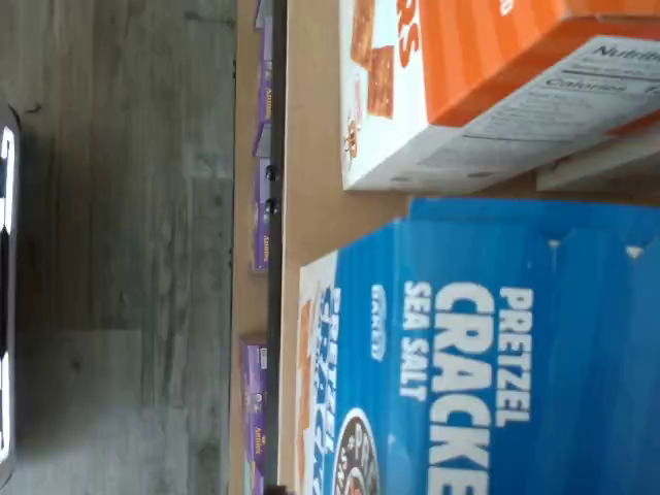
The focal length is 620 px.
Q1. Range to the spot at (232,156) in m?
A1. ~1.049 m

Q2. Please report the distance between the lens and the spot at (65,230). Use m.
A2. ~0.984 m

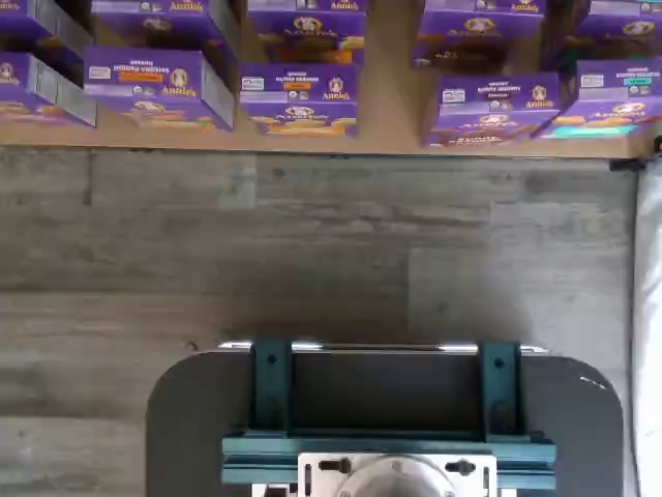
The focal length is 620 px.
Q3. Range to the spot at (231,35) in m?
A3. ~0.866 m

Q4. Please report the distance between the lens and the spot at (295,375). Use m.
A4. ~0.675 m

